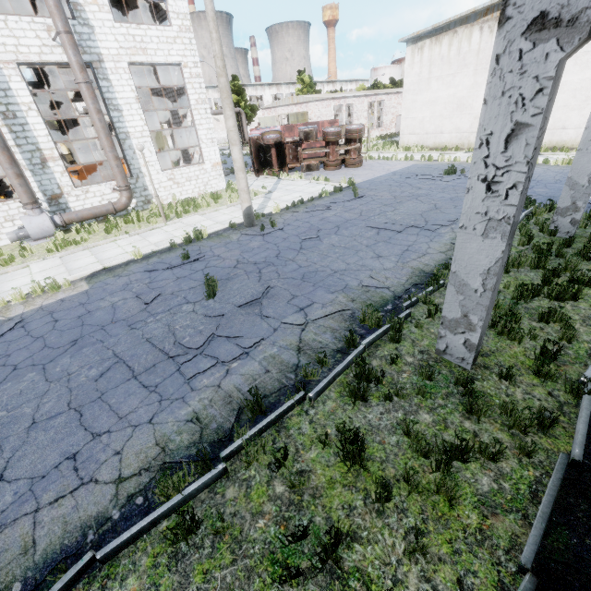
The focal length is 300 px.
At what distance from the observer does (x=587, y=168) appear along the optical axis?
780 centimetres

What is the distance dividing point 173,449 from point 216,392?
1.08 m

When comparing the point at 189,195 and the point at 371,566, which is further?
the point at 189,195

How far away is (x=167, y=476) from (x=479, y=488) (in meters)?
3.74

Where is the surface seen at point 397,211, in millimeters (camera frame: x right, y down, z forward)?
(4287, -3550, 12414)

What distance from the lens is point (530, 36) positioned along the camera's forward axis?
285 centimetres

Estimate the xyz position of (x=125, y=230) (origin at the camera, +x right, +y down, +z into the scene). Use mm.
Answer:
(-8112, -3100, 14070)

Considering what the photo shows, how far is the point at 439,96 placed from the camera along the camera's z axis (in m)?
23.8

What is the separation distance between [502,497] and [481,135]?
13.6ft

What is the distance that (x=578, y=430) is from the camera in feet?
12.3

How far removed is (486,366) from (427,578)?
3239 millimetres

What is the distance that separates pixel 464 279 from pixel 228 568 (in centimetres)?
457

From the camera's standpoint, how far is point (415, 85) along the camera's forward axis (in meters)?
24.7

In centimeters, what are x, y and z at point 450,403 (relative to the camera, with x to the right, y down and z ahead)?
(231, 160, 441)

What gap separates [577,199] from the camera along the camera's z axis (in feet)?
26.9

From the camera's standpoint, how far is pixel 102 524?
3.50 meters

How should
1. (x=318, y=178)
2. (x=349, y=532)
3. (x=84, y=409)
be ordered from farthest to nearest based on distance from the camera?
(x=318, y=178) → (x=84, y=409) → (x=349, y=532)

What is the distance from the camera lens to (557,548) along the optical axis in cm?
291

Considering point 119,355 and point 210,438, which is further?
point 119,355

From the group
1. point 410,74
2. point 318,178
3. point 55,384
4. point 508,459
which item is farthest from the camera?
point 410,74

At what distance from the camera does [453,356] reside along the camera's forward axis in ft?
16.5

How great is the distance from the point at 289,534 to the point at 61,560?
8.26 ft

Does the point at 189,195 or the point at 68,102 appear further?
the point at 68,102
